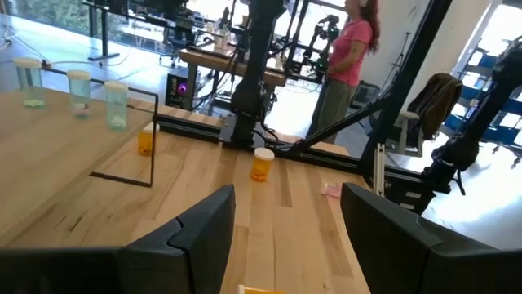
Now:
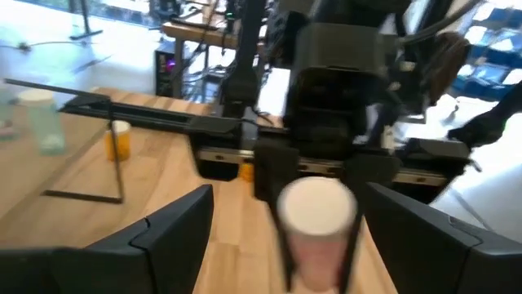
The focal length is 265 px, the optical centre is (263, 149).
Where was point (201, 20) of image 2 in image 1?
[213, 50]
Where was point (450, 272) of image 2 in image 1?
on the gripper
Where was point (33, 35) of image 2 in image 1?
[53, 54]
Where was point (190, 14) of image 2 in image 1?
[204, 43]
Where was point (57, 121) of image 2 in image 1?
[124, 106]
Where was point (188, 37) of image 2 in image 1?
[202, 63]
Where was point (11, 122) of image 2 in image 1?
[88, 106]
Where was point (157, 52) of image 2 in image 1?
[169, 76]
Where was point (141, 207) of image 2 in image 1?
[166, 191]
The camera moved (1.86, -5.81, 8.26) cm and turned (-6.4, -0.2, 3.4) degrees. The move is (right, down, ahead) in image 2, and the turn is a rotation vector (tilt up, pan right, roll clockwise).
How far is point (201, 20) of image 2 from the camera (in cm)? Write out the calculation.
Match in image 1: (213, 50)
Lens distortion: small
With the camera's turn undone = (213, 50) rotated by (6.4, 0.2, -3.4) degrees = (205, 18)
Shift in x = 205 - 201 = 4 px, too small to triangulate
Depth ~ 192.9 cm
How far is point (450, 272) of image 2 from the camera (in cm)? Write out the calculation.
Match in image 1: it moves with the camera, so can't triangulate
Depth ~ 6.2 cm
